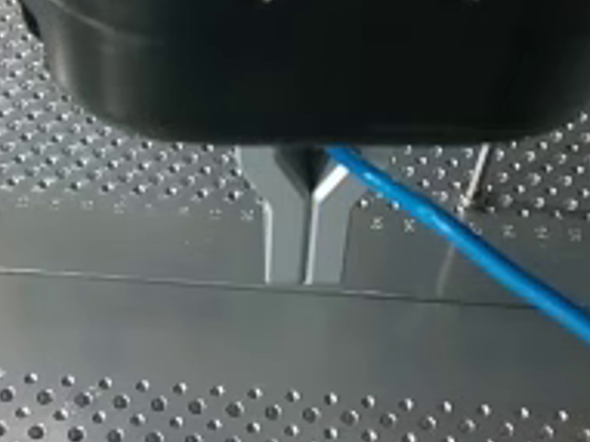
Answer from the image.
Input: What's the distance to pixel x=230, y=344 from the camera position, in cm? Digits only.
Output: 51.6
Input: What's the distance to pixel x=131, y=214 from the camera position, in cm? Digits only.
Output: 57.0
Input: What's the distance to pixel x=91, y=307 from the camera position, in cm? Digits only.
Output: 52.4
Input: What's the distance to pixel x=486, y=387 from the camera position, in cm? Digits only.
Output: 51.1
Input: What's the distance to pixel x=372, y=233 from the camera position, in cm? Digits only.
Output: 57.5
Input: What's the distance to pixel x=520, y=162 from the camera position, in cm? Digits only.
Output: 62.2
